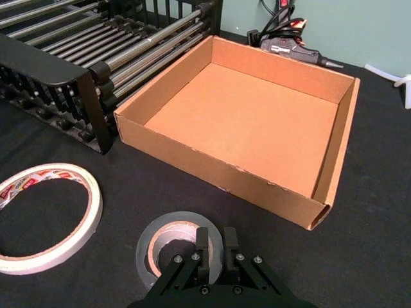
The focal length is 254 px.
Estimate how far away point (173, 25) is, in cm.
27.6
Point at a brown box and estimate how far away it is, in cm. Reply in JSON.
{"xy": [334, 153], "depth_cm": 23.1}
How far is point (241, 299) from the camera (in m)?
0.115
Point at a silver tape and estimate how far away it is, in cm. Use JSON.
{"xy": [175, 238], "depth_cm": 19.3}
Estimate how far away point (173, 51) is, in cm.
30.1
